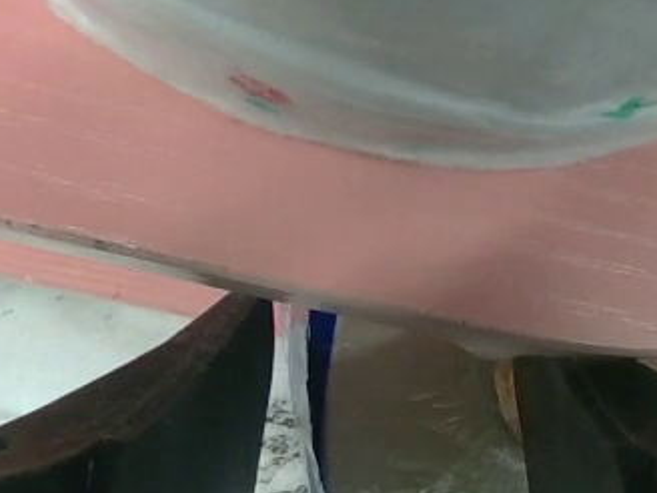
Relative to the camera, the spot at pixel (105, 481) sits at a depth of 7.5cm.
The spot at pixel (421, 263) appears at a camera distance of 8.2cm.
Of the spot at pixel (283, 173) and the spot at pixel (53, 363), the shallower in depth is the spot at pixel (283, 173).
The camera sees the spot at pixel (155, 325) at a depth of 27.0cm.
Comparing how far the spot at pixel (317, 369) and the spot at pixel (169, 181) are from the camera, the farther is the spot at pixel (317, 369).
